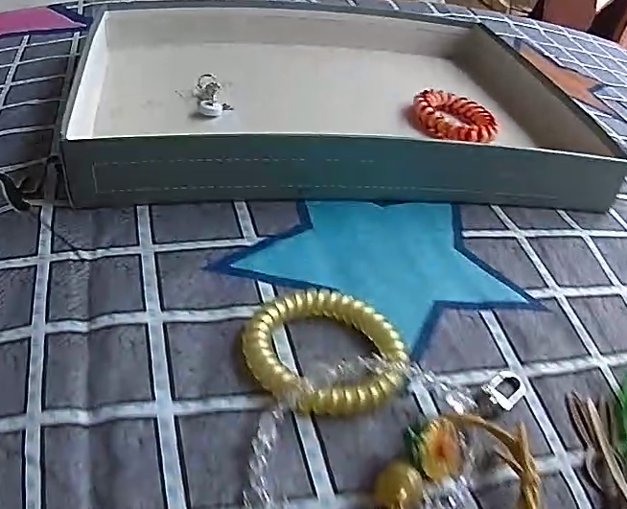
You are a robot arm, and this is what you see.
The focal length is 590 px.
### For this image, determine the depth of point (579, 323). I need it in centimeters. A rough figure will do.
~24 centimeters

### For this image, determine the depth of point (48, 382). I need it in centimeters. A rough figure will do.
~18 centimeters

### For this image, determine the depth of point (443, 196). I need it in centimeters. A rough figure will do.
~29 centimeters

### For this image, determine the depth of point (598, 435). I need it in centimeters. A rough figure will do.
~19 centimeters

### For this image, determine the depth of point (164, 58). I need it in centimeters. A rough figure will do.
~38 centimeters

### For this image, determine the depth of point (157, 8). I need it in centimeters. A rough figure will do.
~39 centimeters

